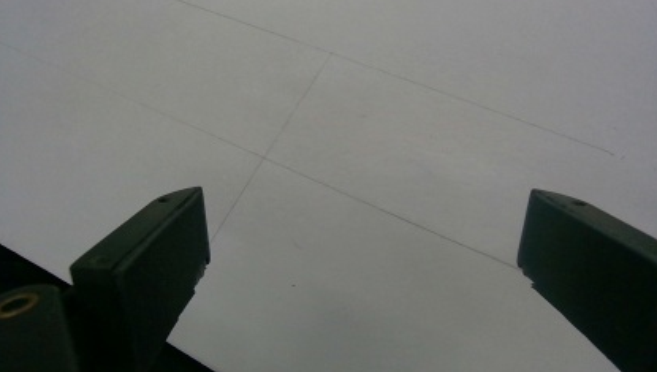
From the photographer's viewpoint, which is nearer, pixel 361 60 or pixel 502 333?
pixel 502 333

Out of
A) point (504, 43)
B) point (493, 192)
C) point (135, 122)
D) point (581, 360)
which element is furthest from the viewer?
point (504, 43)

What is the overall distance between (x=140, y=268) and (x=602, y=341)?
0.303 ft

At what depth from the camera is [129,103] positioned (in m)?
0.23

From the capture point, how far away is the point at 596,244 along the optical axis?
70mm

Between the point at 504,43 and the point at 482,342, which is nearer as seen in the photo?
the point at 482,342

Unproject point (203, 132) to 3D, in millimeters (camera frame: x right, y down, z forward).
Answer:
(-79, -34, 218)

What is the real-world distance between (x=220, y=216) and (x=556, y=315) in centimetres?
18.3

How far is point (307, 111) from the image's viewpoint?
0.22m

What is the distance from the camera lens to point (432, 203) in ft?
0.64

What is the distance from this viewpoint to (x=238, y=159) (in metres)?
0.21

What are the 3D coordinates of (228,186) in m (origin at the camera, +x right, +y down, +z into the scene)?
(-0.059, 0.000, 0.203)

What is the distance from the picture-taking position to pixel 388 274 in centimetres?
18.1

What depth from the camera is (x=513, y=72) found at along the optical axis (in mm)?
234

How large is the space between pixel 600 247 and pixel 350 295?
0.12m

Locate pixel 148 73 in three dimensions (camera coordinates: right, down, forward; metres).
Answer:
(-0.125, -0.078, 0.238)

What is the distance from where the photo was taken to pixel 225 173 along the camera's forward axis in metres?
0.21

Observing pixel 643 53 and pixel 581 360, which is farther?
pixel 643 53

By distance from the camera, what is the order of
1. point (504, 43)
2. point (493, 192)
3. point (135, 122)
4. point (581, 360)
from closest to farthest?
point (581, 360)
point (493, 192)
point (135, 122)
point (504, 43)

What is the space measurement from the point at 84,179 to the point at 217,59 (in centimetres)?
11.5

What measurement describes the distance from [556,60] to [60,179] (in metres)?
0.33

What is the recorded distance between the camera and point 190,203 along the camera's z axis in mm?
85

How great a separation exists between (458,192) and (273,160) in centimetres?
11.1
